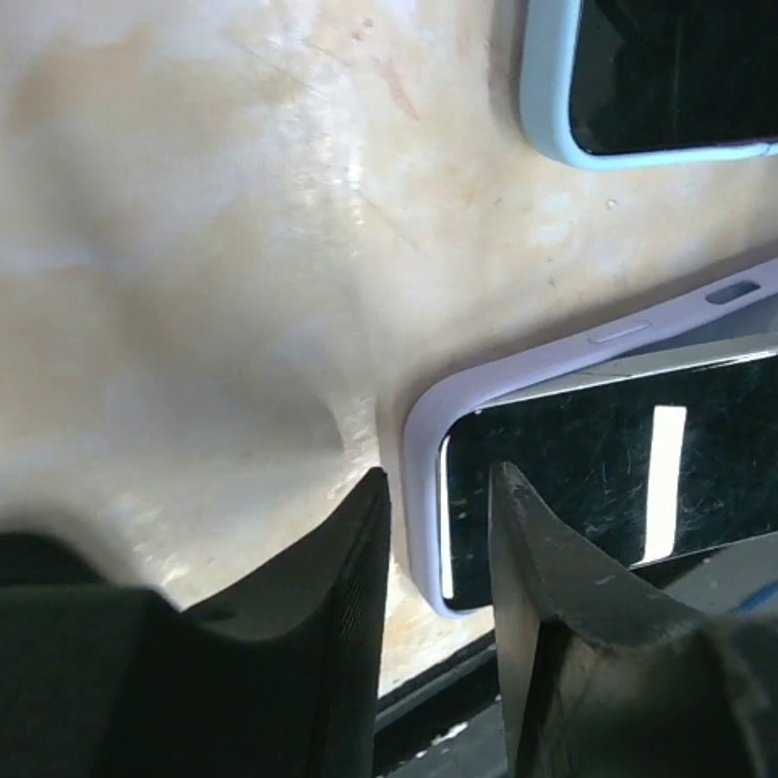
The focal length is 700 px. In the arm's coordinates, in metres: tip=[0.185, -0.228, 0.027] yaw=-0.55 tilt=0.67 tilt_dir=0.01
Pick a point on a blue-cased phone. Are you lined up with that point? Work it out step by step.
Blue-cased phone: pixel (749, 65)
Where the gripper would land if lowered vertically: (425, 463)
Error right in the picture ~ 0.080 m
Error up in the picture ~ 0.077 m
Picture right, in the arm's axes = (cos(yaw), sin(yaw)) = (cos(-0.55), sin(-0.55)) = (0.853, -0.523)
Picture up, in the arm's axes = (-sin(yaw), cos(yaw)) = (0.523, 0.853)
Move = error right * picture right + error up * picture up = 0.080 * (0.853, -0.523) + 0.077 * (0.523, 0.853) = (0.109, 0.024) m
New position = tip + move = (0.185, -0.228) + (0.109, 0.024) = (0.294, -0.204) m
Distance to move = sqrt(0.109**2 + 0.024**2) = 0.112 m
Lined up (within 0.02 m)? 0.112 >= 0.02, so no
